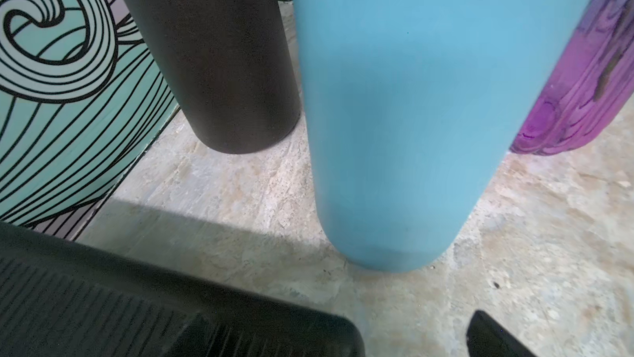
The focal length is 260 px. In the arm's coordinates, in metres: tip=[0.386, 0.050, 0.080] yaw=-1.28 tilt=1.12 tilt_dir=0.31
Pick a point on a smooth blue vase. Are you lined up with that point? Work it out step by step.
Smooth blue vase: at (435, 19)
Spot straight below the gripper: (337, 325)
Gap right in the image: about 0.026 m
Gap up in the image: about 0.042 m
Image right, in the arm's axes = (cos(yaw), sin(yaw)) = (cos(-1.28), sin(-1.28)) = (0.287, -0.958)
Image up, in the arm's axes = (-sin(yaw), cos(yaw)) = (0.958, 0.287)
Move = gap right * image right + gap up * image up = 0.026 * (0.287, -0.958) + 0.042 * (0.958, 0.287) = (0.048, -0.013) m
Goal = tip + move = (0.386, 0.050) + (0.048, -0.013) = (0.434, 0.037) m
Length of the move = sqrt(0.048^2 + (-0.013)^2) = 0.050 m
Lined up (within 0.02 m)? 0.050 >= 0.02, so no
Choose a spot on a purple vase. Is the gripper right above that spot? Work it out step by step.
Purple vase: at (598, 88)
Spot straight below the gripper: (337, 325)
Gap right in the image: about 0.173 m
Gap up in the image: about 0.128 m
Image right, in the arm's axes = (cos(yaw), sin(yaw)) = (cos(-1.28), sin(-1.28)) = (0.287, -0.958)
Image up, in the arm's axes = (-sin(yaw), cos(yaw)) = (0.958, 0.287)
Move = gap right * image right + gap up * image up = 0.173 * (0.287, -0.958) + 0.128 * (0.958, 0.287) = (0.172, -0.129) m
Goal = tip + move = (0.386, 0.050) + (0.172, -0.129) = (0.558, -0.079) m
Length of the move = sqrt(0.172^2 + (-0.129)^2) = 0.215 m
Lined up (within 0.02 m)? 0.215 >= 0.02, so no
